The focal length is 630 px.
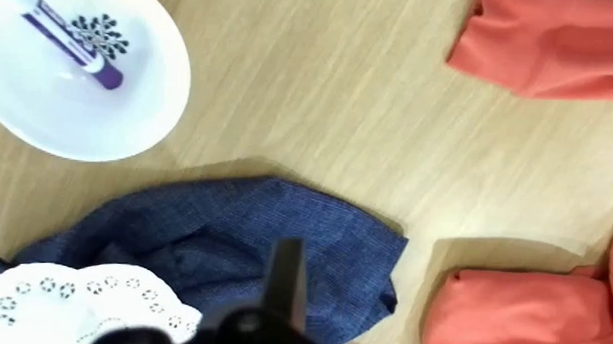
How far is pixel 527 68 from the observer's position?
0.542 metres

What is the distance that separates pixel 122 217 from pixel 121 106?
109 millimetres

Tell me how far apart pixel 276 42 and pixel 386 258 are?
0.810ft

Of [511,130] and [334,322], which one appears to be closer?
[511,130]

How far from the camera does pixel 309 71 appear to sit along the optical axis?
544mm

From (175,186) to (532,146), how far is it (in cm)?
34.4

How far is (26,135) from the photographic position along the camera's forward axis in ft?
1.572

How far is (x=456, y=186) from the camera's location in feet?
2.028

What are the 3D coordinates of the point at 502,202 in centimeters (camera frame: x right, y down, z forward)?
(20.3, 3.1, 63.4)

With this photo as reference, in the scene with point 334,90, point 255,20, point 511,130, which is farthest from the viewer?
point 511,130

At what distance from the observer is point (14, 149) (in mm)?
550

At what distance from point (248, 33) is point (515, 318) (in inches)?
16.11

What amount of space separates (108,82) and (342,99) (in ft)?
0.638

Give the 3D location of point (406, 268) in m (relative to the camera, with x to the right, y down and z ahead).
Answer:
(0.107, 0.104, 0.661)

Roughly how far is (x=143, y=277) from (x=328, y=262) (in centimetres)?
18.7

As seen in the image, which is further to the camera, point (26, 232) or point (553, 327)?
point (553, 327)

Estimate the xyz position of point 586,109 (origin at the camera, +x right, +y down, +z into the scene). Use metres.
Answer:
(0.273, -0.061, 0.592)

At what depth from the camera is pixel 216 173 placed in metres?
0.581

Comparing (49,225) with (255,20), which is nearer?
(255,20)

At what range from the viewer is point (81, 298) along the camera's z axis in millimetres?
531

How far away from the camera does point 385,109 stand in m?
0.569

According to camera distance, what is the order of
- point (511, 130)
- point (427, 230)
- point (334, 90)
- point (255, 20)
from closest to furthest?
point (255, 20)
point (334, 90)
point (511, 130)
point (427, 230)

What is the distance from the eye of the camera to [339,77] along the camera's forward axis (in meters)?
0.550
